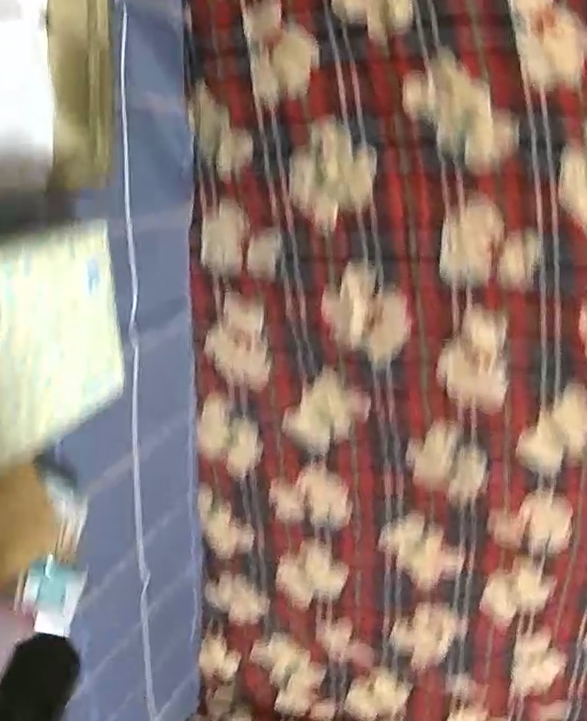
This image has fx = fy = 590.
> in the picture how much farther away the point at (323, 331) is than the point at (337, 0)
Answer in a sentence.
Compared with the point at (337, 0), the point at (323, 331) is farther from the lens by 4.4 inches.
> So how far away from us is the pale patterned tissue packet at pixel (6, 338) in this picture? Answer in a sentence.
The pale patterned tissue packet at pixel (6, 338) lies at roughly 8.3 inches from the camera.
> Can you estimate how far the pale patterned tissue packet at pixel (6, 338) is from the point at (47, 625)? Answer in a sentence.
Going straight from the point at (47, 625) to the pale patterned tissue packet at pixel (6, 338) covers 7.0 inches.
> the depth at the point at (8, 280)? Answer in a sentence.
The point at (8, 280) appears at a camera distance of 8.2 inches.
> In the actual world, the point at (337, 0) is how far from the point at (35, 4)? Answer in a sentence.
A straight line from the point at (337, 0) to the point at (35, 4) would be 8.7 inches long.
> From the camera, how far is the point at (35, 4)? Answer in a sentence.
In camera coordinates, the point at (35, 4) has a depth of 9.7 inches.
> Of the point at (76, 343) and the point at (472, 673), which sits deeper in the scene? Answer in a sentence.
Of the point at (76, 343) and the point at (472, 673), the one with the larger depth is the point at (472, 673).
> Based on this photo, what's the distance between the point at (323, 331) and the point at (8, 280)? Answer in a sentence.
distance from the point at (323, 331) to the point at (8, 280) is roughly 11.8 inches
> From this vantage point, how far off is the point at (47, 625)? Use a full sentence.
The distance between the camera and the point at (47, 625) comes out to 11.2 inches.
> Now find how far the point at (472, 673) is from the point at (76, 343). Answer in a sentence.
The distance of the point at (76, 343) from the point at (472, 673) is about 21.3 inches.
